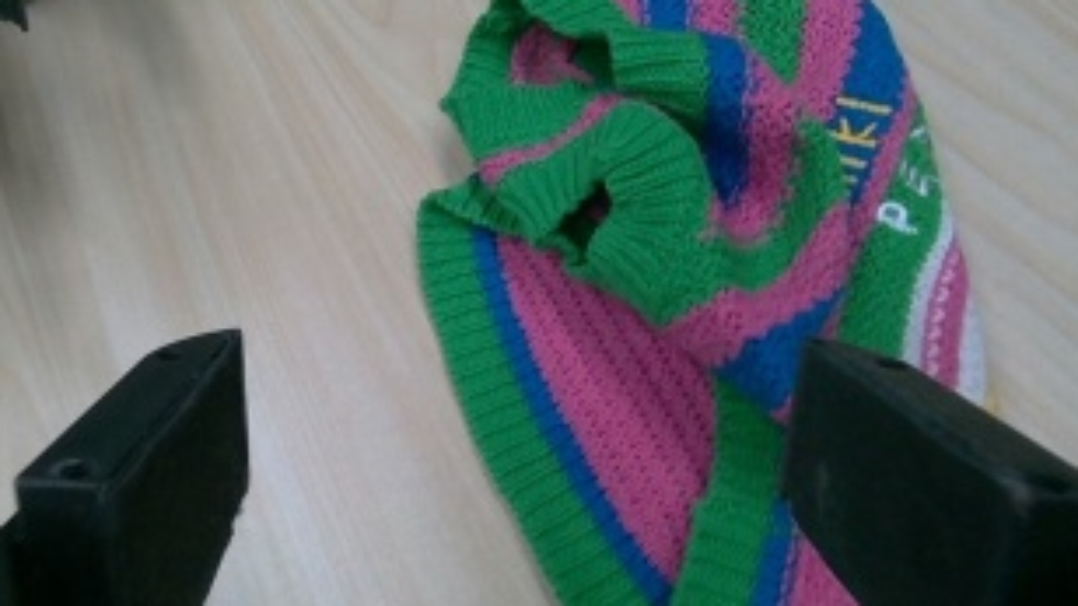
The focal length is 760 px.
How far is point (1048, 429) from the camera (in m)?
0.180
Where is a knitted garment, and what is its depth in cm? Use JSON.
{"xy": [694, 222], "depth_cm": 16.9}
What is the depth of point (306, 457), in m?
0.213
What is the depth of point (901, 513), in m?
0.076
